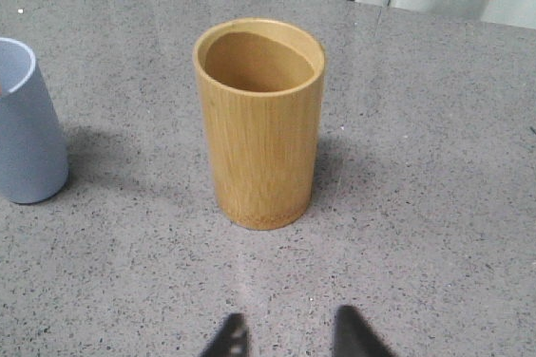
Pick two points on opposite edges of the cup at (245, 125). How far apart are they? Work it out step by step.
Actual span ≈ 7.4 cm
Endpoints: (206, 132), (319, 113)
Apparent span = √((319 − 206)² + (132 − 113)²) = 115 px
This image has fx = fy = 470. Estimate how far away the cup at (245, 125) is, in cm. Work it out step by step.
Depth = focal length × actual span / apparent span = 470 × 7.4 / 115 = 30.2 cm
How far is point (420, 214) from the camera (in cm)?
38.1
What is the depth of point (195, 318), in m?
0.317
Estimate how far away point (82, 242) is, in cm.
35.2
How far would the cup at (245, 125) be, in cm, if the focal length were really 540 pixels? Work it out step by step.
Depth = focal length × actual span / apparent span = 540 × 7.4 / 115 = 34.7 cm
